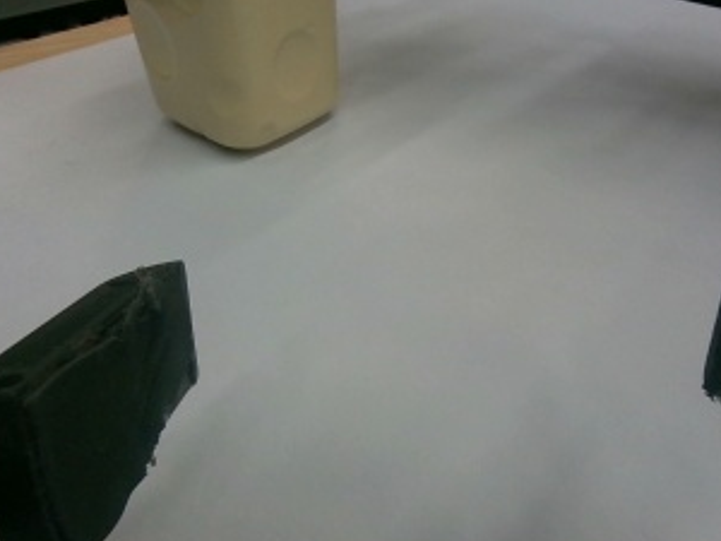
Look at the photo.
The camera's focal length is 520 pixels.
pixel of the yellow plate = not in the image
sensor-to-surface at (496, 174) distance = 26.6 cm
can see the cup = yes
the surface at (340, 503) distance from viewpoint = 14.8 cm
